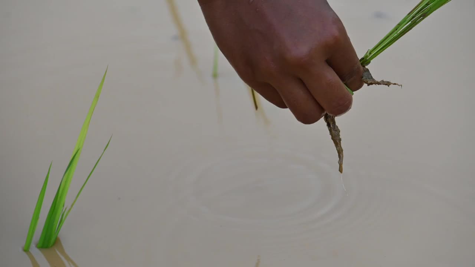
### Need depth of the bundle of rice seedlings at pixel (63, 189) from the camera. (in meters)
Estimated at 0.635 m.

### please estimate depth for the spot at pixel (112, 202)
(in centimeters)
71.1 cm, roughly.

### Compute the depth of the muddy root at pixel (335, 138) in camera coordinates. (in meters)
About 0.651 m from the camera.

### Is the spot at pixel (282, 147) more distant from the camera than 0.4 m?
Yep

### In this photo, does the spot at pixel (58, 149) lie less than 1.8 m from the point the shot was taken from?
Yep

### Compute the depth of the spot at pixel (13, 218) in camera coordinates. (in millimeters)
Looks like 685 mm.

